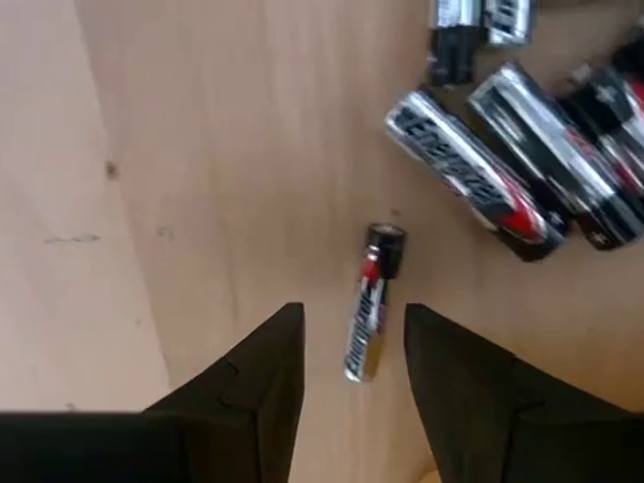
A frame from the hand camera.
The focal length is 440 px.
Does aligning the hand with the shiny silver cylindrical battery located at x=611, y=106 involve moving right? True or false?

true

